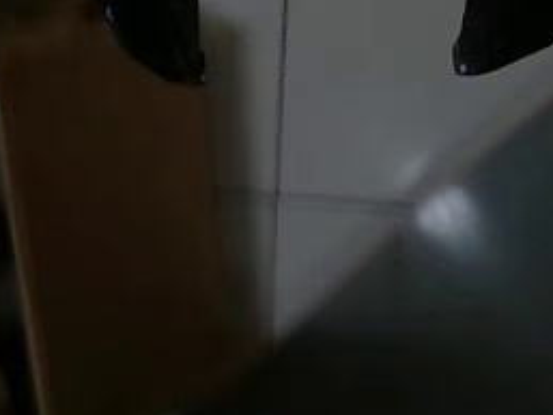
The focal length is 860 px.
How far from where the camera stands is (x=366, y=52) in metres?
0.716

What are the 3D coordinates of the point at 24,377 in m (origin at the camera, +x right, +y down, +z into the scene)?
(-0.141, 0.095, 0.477)

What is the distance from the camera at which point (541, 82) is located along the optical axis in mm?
718

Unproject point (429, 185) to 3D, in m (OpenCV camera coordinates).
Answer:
(0.134, -0.019, 0.753)

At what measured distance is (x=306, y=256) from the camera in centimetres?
79.0

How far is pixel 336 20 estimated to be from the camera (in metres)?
0.707

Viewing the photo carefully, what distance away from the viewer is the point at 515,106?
0.725m

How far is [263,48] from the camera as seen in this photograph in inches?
28.32

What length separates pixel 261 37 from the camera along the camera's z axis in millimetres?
716

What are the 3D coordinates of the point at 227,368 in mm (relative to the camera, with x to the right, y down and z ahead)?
(-46, 150, 801)

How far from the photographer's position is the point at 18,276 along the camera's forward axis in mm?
450

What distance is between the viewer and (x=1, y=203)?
472 millimetres
